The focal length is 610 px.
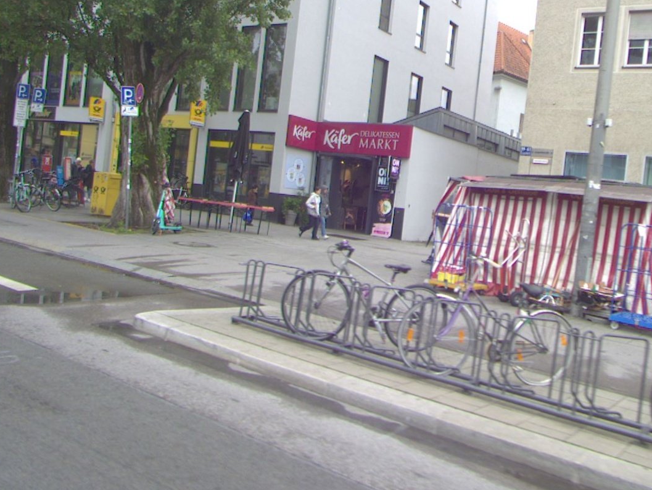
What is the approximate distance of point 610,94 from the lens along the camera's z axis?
29.6 ft

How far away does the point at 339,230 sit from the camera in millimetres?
25629

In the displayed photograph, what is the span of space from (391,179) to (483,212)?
40.6 feet

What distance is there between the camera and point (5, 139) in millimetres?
21861

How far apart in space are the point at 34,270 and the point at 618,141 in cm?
1624

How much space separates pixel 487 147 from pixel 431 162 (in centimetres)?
848

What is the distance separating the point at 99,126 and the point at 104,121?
500 mm

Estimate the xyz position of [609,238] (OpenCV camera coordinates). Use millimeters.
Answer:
(4706, -95, 9542)

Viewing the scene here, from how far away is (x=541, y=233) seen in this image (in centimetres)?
1029

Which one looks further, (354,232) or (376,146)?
(354,232)

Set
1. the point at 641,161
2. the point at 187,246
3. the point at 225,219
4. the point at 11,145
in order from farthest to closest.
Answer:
the point at 225,219 > the point at 11,145 > the point at 641,161 > the point at 187,246

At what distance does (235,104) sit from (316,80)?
3684 millimetres

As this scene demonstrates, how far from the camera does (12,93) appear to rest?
21.8 metres

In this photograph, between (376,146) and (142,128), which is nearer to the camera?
(142,128)

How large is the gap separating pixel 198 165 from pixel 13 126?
7836mm

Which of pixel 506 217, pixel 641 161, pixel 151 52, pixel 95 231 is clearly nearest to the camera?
pixel 506 217

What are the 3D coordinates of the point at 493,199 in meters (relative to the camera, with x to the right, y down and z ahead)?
(3.13, -0.81, 11.06)

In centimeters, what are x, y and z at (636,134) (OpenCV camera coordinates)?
(971, -333, 1770)

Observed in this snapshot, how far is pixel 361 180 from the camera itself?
28576 mm

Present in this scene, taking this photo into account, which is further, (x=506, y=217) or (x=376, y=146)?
(x=376, y=146)

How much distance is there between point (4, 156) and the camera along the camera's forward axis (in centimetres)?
2191

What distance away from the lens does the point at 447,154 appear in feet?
82.5

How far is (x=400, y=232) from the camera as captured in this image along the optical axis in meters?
23.4
